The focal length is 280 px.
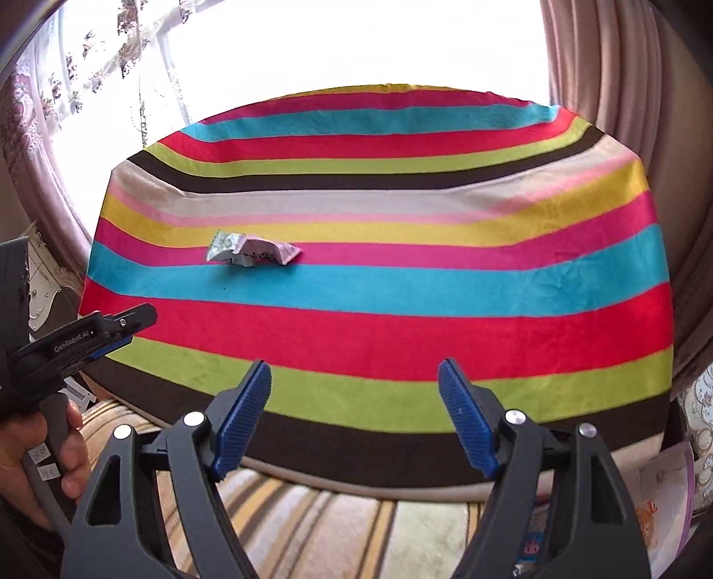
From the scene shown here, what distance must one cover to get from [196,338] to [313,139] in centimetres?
43.0

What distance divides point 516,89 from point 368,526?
2.382ft

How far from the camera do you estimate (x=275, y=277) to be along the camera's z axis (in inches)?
12.46

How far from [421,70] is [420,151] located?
0.210 metres

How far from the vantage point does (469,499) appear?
0.146 metres

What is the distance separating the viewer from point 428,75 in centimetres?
42.6

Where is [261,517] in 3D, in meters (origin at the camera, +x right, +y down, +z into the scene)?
(-0.063, 0.148, 0.128)

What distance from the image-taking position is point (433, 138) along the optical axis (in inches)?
17.50

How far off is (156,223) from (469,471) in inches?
23.04

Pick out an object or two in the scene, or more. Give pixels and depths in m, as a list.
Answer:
- striped sofa cushion [312, 525]: 0.127 m

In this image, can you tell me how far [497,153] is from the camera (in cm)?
38.6

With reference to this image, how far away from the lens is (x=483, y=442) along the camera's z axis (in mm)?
67

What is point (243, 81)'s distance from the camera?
0.475 m

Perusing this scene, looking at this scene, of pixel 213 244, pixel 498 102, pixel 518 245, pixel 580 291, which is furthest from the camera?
pixel 498 102

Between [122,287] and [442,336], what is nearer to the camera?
[442,336]

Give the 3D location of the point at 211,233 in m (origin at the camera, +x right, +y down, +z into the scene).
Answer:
(-0.239, -0.099, 0.401)

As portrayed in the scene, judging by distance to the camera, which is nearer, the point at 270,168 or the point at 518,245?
the point at 518,245

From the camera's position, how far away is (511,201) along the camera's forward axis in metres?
0.320
